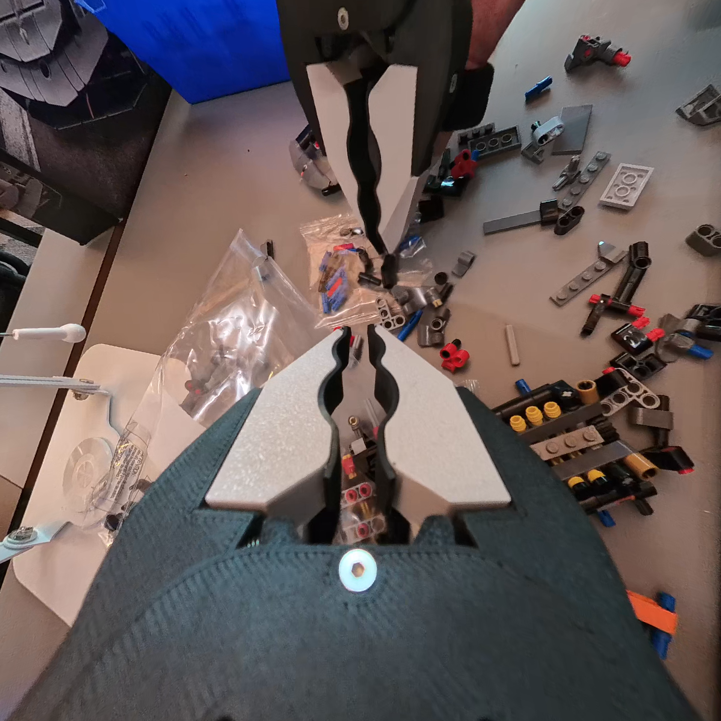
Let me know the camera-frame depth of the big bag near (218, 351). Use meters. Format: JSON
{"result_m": 0.235}
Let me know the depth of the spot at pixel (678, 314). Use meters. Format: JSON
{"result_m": 0.152}
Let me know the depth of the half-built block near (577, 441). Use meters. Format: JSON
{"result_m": 0.134}
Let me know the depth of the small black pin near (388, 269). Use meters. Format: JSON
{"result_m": 0.207}
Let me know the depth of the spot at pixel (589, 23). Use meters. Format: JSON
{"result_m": 0.199}
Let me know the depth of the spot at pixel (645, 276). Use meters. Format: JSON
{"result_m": 0.160}
